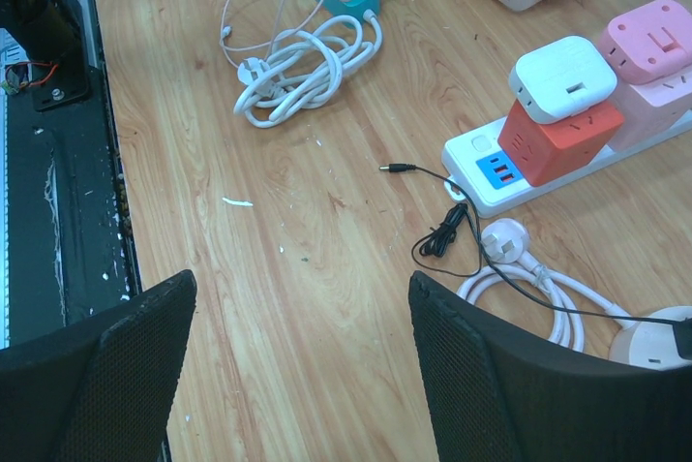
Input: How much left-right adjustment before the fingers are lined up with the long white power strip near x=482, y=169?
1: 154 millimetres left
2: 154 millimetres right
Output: 2
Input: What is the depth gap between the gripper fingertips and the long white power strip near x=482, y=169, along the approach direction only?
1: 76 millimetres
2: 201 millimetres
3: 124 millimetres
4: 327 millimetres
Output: 2
